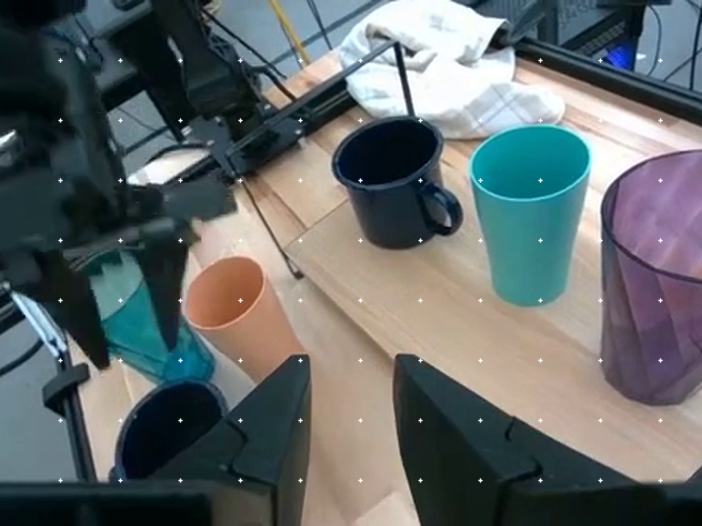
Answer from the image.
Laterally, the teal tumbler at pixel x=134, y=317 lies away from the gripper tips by 6.4 in left.
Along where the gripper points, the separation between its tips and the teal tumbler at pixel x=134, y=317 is 12.0 in.
